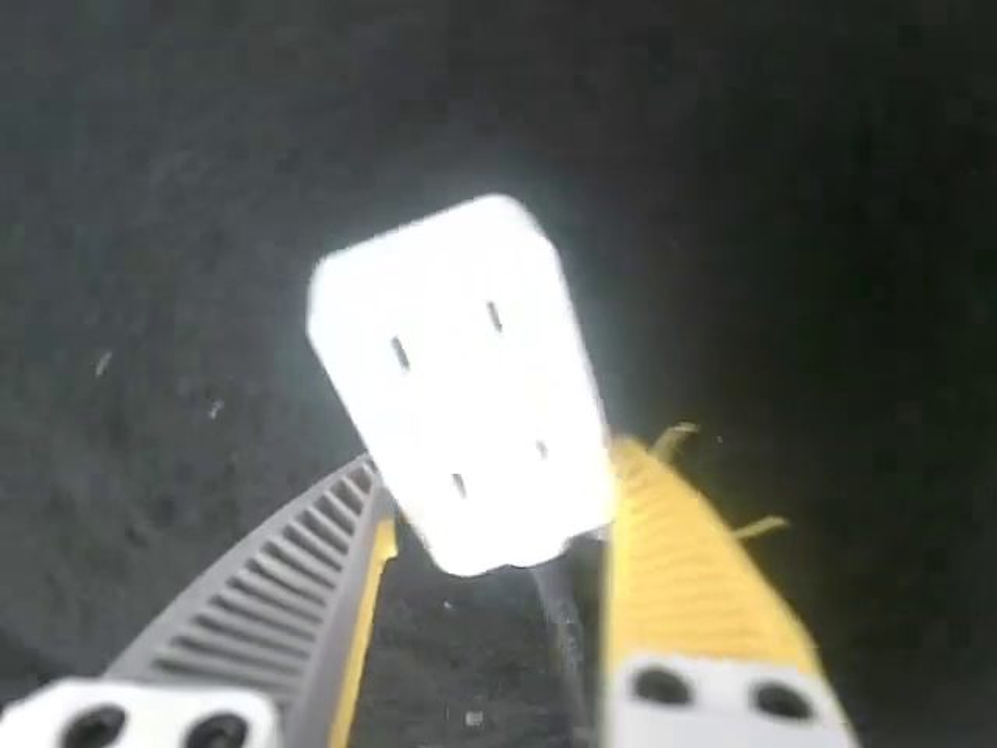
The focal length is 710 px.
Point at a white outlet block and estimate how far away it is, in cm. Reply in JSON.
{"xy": [444, 335], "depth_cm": 9.8}
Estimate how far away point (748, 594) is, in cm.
8.9
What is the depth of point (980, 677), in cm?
14.7
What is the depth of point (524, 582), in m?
0.130
